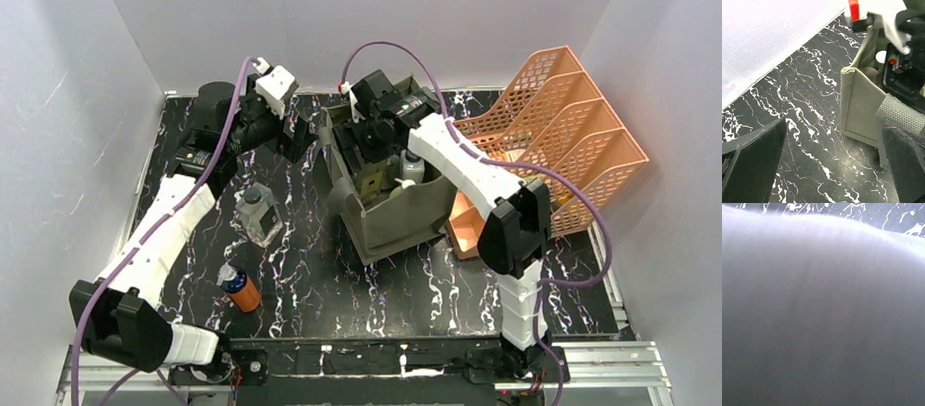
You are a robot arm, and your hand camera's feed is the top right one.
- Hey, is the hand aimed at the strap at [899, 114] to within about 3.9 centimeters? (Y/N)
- N.
